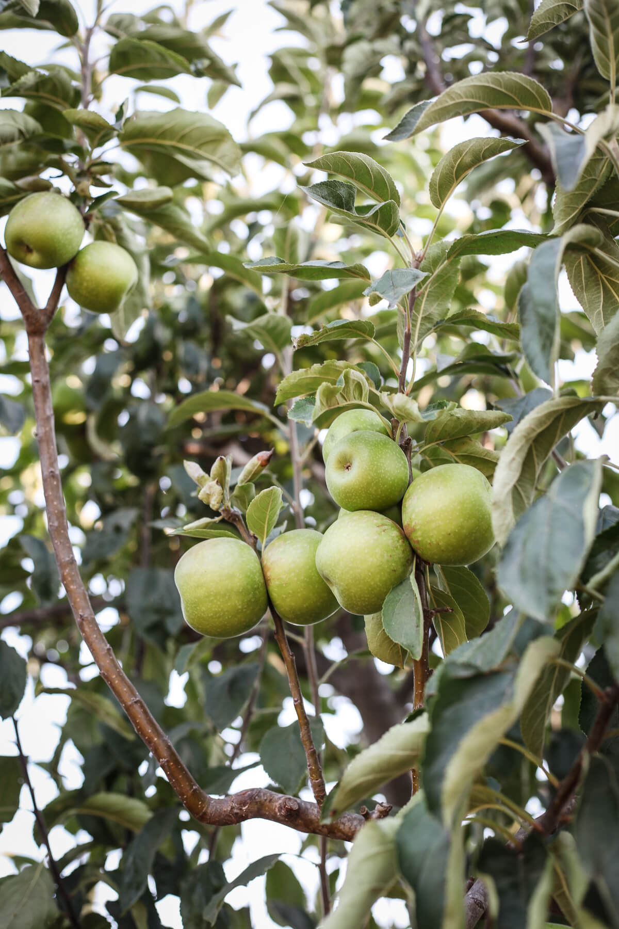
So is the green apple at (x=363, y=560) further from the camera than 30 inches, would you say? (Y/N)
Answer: N
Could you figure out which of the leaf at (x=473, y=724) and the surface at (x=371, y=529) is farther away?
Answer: The surface at (x=371, y=529)
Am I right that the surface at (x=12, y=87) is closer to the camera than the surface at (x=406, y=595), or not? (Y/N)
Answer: N
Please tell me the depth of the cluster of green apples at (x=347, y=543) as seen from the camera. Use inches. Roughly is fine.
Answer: 24 inches
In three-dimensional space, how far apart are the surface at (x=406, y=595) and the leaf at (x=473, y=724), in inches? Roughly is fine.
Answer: 5 inches
